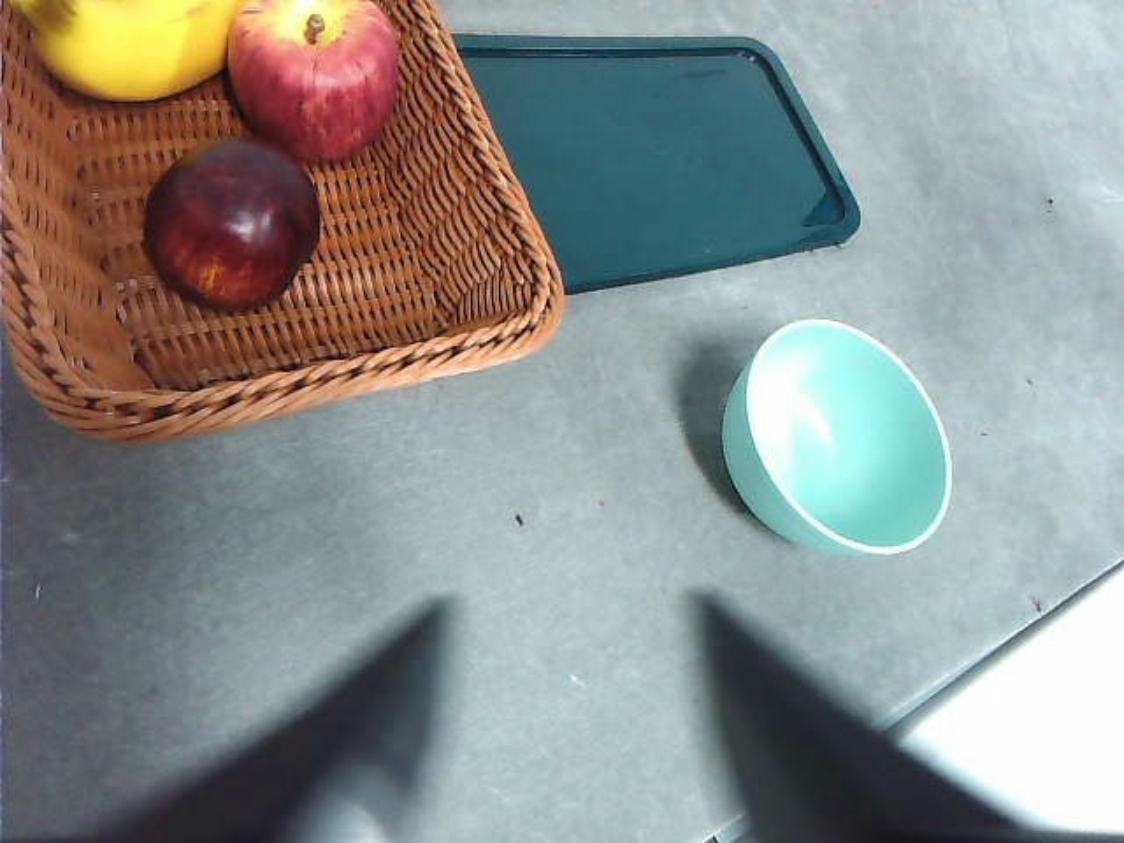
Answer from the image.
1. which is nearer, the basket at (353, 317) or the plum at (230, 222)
the plum
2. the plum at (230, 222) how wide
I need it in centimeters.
approximately 6.7 cm
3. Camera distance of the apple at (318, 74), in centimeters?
approximately 32.2 cm
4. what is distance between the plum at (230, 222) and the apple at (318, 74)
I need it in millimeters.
approximately 76 mm
